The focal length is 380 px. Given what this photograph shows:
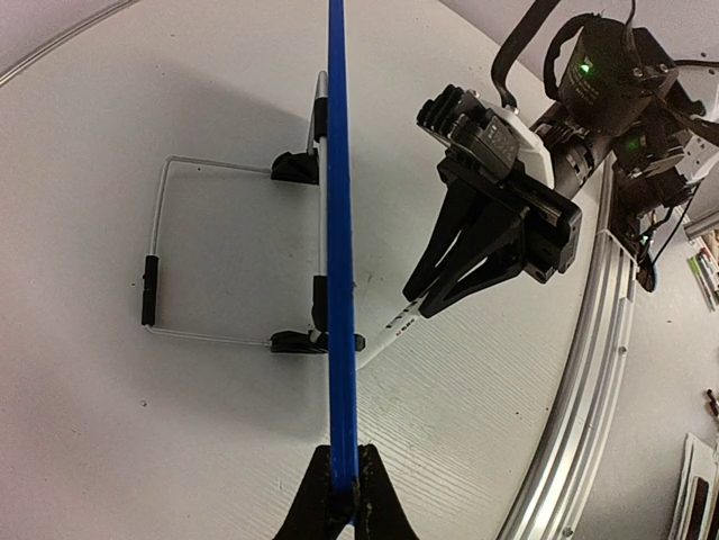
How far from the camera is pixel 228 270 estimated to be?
0.988 ft

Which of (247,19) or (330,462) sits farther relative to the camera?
(247,19)

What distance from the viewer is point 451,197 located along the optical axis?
0.232m

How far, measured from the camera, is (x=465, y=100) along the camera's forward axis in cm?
15.4

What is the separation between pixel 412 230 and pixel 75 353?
0.323 m

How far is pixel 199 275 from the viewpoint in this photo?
0.292 meters

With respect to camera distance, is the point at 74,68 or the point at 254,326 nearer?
the point at 254,326

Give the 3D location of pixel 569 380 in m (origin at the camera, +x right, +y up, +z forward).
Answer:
(0.249, -0.134, 0.373)

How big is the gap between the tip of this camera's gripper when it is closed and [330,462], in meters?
0.022

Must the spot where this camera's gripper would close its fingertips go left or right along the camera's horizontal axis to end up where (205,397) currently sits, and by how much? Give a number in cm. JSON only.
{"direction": "left", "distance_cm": 10.8}

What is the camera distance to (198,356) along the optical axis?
0.883ft

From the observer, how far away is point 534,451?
33.2cm

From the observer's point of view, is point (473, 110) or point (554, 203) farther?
point (554, 203)

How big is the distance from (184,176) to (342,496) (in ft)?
1.030

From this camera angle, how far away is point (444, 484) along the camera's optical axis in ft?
0.960

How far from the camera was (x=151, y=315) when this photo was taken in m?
0.260

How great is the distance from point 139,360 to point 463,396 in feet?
0.913

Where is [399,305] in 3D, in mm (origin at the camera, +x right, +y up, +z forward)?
(44, -38, 342)

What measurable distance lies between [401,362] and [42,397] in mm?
300

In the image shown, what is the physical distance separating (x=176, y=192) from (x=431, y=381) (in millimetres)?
280

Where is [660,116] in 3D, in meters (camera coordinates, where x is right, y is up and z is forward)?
(0.230, 0.108, 0.204)

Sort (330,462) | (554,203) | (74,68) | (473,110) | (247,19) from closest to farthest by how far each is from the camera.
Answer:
(330,462)
(473,110)
(554,203)
(74,68)
(247,19)

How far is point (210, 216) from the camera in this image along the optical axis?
0.312 metres

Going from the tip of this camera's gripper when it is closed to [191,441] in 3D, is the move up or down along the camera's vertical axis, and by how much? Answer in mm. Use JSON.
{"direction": "down", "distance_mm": 79}

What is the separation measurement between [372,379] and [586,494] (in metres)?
0.301

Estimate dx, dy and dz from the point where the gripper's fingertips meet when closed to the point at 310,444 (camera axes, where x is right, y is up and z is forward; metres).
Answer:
(-0.031, -0.089, 0.178)

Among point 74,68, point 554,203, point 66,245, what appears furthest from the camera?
point 74,68
